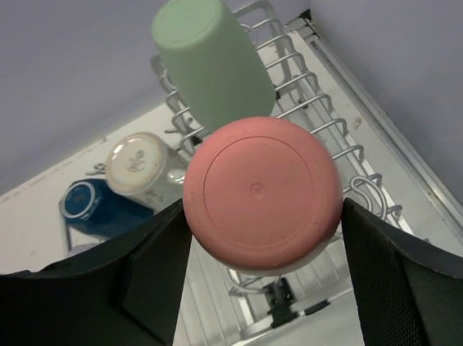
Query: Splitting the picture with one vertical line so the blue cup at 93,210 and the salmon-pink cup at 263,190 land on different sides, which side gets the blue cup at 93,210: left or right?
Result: left
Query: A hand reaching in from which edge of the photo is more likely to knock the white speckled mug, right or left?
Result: left
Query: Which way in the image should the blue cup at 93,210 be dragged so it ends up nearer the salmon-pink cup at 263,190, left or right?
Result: right
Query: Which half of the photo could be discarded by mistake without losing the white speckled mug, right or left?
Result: right
